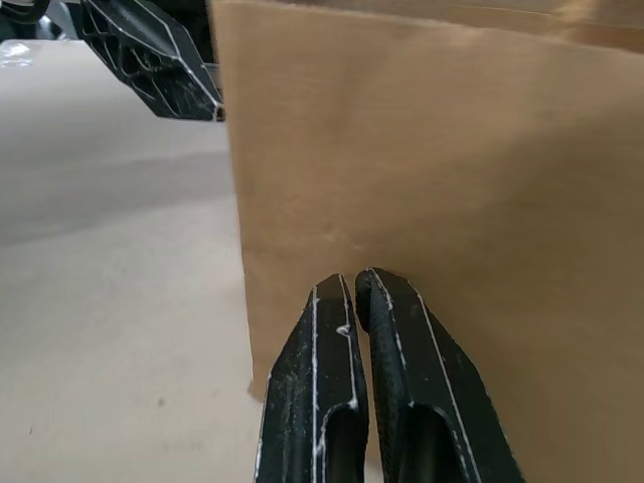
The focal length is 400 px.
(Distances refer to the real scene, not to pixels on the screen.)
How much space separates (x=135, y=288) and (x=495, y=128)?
18.1cm

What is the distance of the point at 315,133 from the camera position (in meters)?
0.089

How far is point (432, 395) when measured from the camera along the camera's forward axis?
0.198ft

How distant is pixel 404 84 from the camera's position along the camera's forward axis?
75 millimetres

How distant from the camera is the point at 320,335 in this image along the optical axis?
0.070m

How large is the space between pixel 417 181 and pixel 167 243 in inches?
6.89

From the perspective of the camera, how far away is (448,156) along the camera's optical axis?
7.8cm

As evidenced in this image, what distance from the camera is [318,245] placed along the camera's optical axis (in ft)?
0.340

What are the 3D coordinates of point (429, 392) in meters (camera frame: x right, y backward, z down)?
(0.017, -0.061, 0.023)

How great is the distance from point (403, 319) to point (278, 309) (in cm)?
5.7

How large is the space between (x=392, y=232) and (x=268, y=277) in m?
0.041

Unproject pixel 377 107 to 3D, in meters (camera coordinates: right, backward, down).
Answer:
(0.012, -0.079, -0.027)

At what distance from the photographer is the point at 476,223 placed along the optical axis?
0.081 meters

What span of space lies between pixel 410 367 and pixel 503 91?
5.2 centimetres

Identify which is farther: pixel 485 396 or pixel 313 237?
pixel 313 237

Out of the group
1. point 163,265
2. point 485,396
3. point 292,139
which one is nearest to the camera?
point 485,396

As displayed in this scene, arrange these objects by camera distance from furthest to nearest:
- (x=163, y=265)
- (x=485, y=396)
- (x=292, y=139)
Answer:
(x=163, y=265) → (x=292, y=139) → (x=485, y=396)

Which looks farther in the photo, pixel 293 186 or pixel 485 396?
pixel 293 186

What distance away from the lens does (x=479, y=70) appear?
7.0cm

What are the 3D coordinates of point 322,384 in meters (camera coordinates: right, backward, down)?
(0.001, -0.061, 0.022)

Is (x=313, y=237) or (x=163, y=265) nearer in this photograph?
(x=313, y=237)

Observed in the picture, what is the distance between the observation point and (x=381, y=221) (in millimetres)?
90

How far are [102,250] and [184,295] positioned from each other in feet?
0.204
